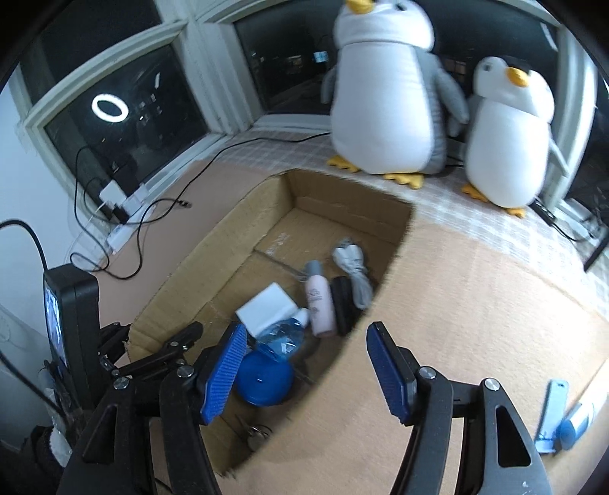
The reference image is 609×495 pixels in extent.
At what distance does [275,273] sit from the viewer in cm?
24.6

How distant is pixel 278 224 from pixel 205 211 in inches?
5.92

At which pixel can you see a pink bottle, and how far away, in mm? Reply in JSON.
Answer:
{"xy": [320, 304], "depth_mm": 195}

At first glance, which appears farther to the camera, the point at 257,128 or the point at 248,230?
the point at 257,128

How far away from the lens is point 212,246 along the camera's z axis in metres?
0.226

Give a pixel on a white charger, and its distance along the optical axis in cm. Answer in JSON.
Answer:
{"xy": [266, 308], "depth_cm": 20.1}

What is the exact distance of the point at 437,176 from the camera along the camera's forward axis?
29.5 centimetres

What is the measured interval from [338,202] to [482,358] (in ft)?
0.714

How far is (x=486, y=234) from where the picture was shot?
0.730 ft

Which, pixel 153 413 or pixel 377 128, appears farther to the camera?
pixel 377 128

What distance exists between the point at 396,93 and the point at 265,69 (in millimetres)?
384

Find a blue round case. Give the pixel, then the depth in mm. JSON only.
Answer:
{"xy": [262, 376], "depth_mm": 171}

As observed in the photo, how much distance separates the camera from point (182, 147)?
0.493 meters

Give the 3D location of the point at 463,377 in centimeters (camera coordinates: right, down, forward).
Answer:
(13.5, 9.7, 15.0)

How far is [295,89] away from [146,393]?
1.878 feet

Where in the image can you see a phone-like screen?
[57,323]

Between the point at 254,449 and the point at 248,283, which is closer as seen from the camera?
the point at 254,449

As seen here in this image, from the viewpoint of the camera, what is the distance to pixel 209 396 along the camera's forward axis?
66mm

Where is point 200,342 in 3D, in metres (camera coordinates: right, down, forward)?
(-0.109, 0.080, 0.215)

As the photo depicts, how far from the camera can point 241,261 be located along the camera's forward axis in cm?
26.3

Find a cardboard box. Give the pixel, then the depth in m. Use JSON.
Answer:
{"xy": [183, 282], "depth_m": 0.211}

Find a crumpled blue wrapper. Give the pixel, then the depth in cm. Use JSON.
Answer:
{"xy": [281, 339], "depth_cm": 18.2}

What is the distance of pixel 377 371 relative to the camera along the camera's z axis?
9.7cm
